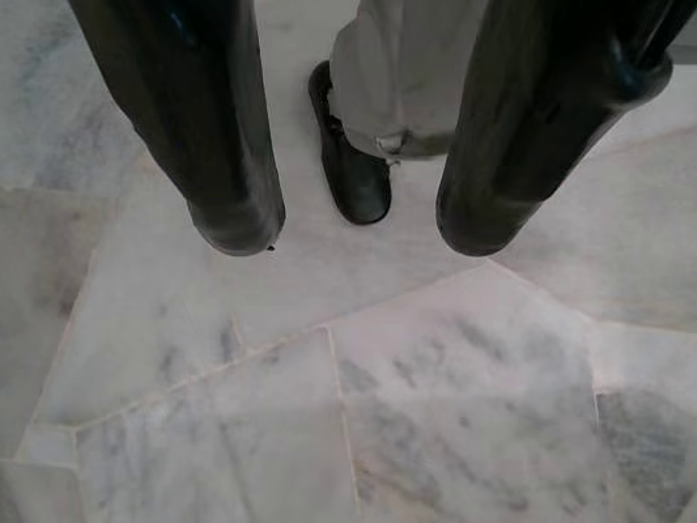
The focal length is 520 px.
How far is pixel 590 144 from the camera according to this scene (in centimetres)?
6.6

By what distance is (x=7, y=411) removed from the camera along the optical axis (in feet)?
1.94

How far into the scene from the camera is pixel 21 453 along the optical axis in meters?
0.59

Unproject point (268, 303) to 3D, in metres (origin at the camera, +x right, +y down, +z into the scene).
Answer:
(-0.094, 0.050, 0.609)

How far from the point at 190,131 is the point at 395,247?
561 millimetres

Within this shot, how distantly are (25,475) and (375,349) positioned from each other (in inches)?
16.93

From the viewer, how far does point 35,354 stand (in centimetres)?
59.3

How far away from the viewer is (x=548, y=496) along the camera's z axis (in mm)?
630

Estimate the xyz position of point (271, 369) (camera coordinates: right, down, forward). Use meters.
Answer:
(-0.091, 0.128, 0.609)

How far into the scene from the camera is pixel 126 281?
23.59 inches

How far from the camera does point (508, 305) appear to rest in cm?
62.7

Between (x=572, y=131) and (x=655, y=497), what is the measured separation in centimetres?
74.9

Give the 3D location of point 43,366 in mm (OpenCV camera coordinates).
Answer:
(-351, 122, 593)

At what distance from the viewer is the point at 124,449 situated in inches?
23.61

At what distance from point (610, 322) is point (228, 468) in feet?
1.63

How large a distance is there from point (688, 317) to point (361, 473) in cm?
45.5

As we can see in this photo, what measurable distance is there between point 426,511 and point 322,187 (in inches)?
16.19

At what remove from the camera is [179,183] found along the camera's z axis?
0.07 m
